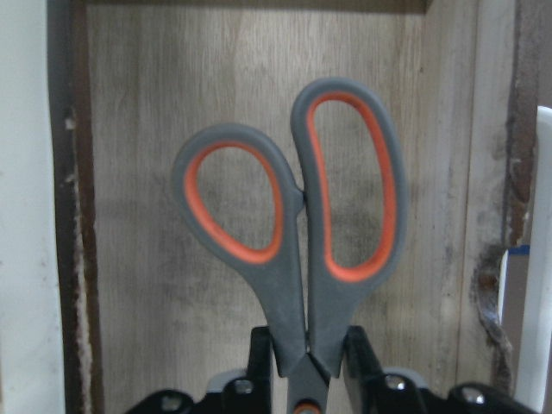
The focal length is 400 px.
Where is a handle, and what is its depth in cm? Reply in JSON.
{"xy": [338, 286], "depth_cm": 13.9}
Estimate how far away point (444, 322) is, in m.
0.197
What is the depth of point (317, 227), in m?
0.139
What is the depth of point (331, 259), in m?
0.140
